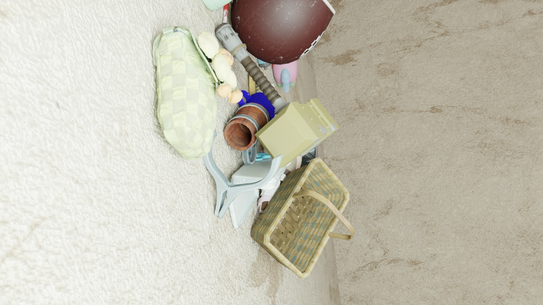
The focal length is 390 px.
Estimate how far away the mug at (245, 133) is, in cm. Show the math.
Edge pixels: (263, 107), (244, 163)
Actual size across the line of sight: about 13.1 cm
Size in pixels = sqrt((263 - 244)^2 + (163 - 107)^2) = 59 px
Depth = focal length * actual size / size in pixels = 390 * 13.1 / 59 = 86.6 cm
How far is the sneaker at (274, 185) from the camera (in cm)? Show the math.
Edge pixels: (302, 153), (257, 208)
Actual size across the line of sight: about 18.2 cm
Size in pixels = sqrt((302 - 257)^2 + (208 - 153)^2) = 71 px
Depth = focal length * actual size / size in pixels = 390 * 18.2 / 71 = 100.0 cm
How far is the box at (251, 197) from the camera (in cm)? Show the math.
Edge pixels: (272, 160), (229, 210)
Actual size across the line of sight: about 14.5 cm
Size in pixels = sqrt((272 - 229)^2 + (210 - 160)^2) = 66 px
Depth = focal length * actual size / size in pixels = 390 * 14.5 / 66 = 85.7 cm
